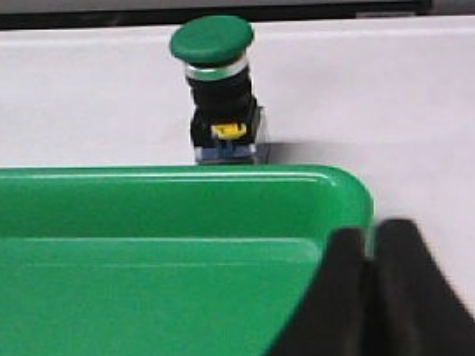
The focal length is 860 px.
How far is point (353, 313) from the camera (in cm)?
8.8
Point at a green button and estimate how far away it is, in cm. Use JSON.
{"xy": [208, 41], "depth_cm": 38.7}
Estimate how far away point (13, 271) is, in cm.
38.0
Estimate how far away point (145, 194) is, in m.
0.386
